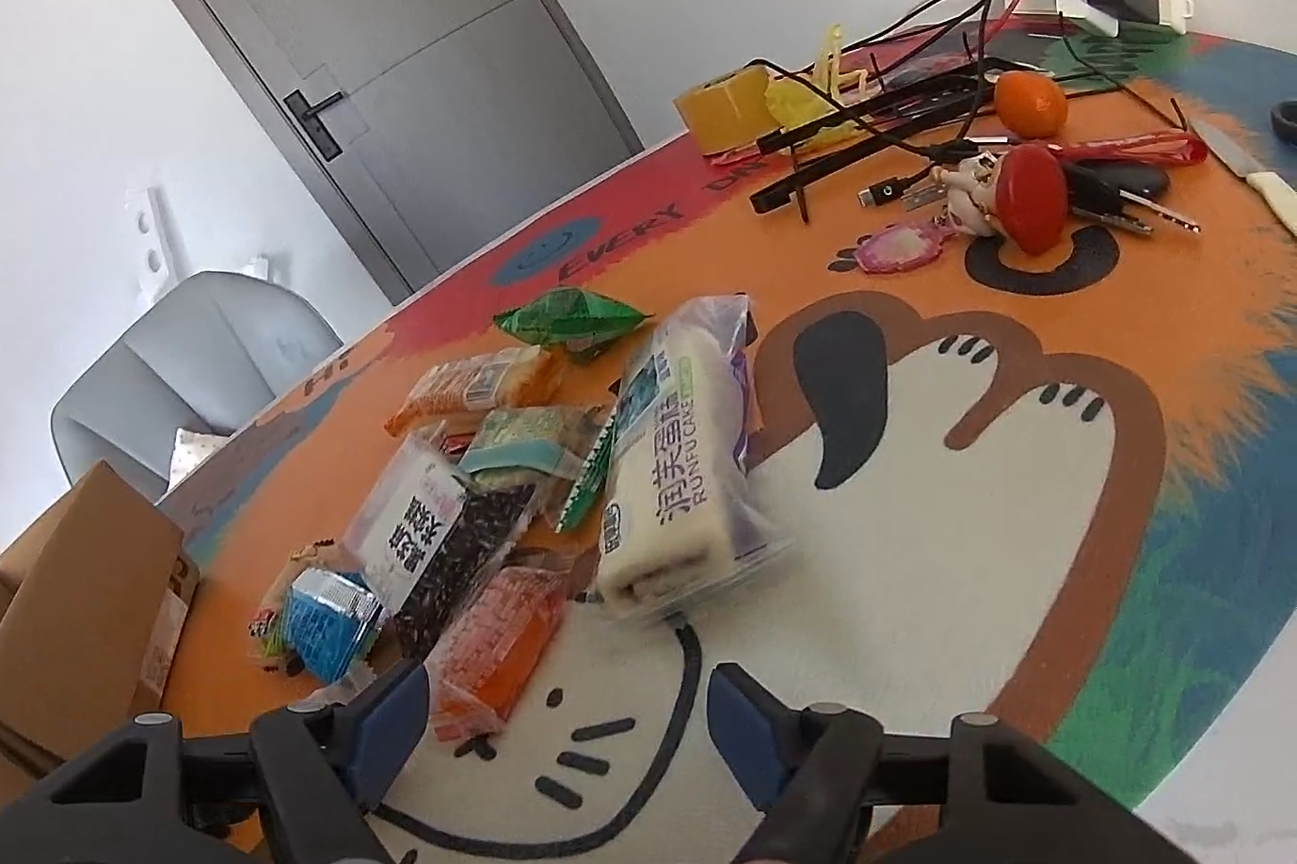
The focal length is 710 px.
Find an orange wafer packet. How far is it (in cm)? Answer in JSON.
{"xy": [498, 649], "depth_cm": 19.6}
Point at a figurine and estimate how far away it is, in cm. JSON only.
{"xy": [1015, 187], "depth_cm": 19.9}
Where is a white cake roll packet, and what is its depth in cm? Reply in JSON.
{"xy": [665, 488], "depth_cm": 18.3}
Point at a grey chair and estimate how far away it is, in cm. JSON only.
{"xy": [197, 356], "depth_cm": 97.6}
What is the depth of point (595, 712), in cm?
18.3
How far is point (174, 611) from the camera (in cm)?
35.9
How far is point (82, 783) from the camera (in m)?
0.068
